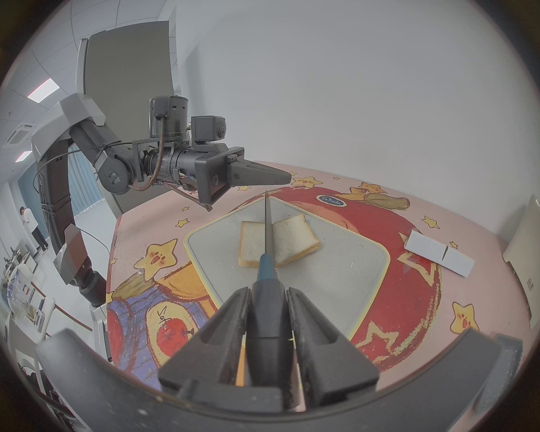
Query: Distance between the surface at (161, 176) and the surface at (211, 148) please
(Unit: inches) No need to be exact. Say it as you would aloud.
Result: three inches
